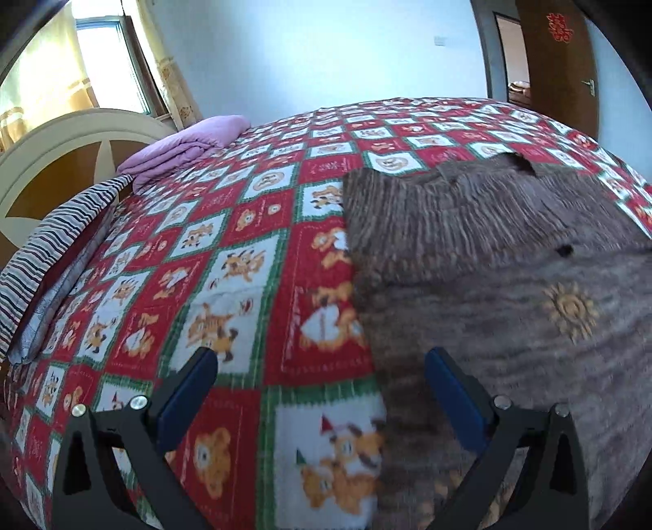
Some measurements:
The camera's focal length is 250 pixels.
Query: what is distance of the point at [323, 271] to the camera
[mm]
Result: roughly 199 millimetres
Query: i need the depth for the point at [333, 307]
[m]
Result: roughly 0.170 metres
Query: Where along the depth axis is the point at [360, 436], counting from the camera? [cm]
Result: roughly 10.6 centimetres
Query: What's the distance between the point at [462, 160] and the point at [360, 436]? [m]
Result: roughly 0.384 metres
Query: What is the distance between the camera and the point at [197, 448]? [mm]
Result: roughly 113 millimetres
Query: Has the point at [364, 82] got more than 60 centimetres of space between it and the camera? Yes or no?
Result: yes
